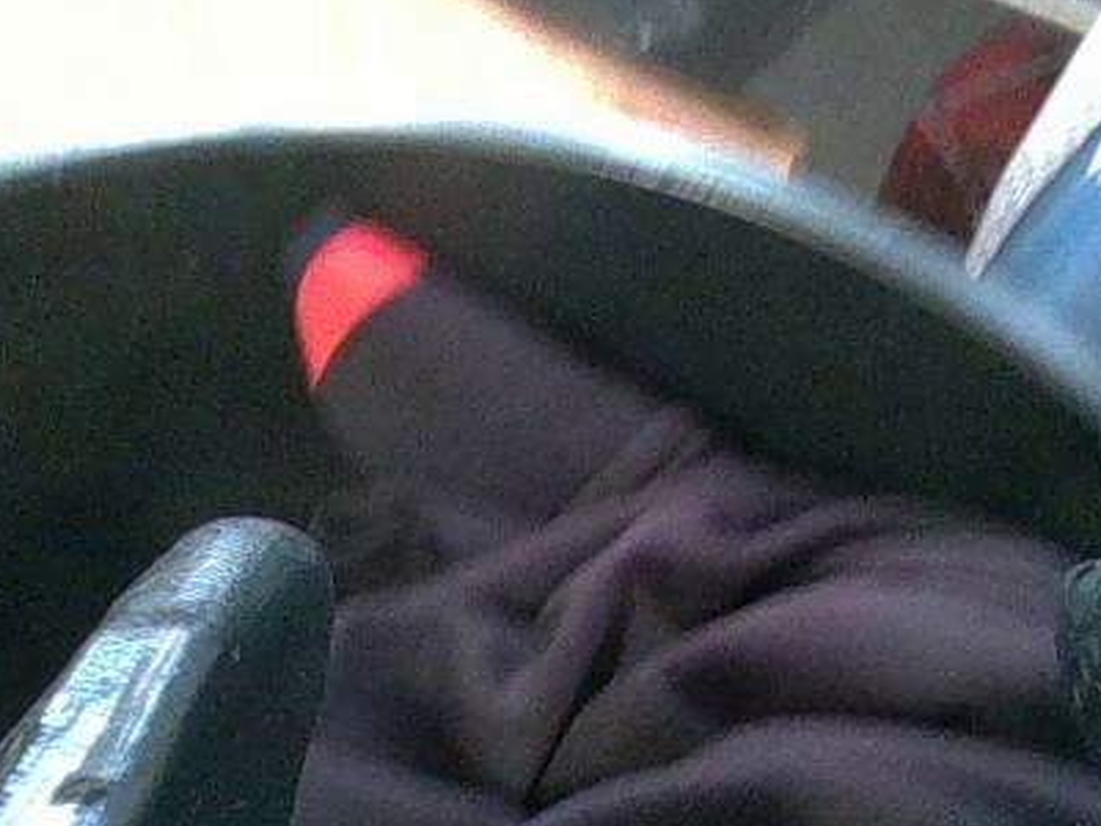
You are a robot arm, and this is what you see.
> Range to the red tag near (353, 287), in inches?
8.7 inches
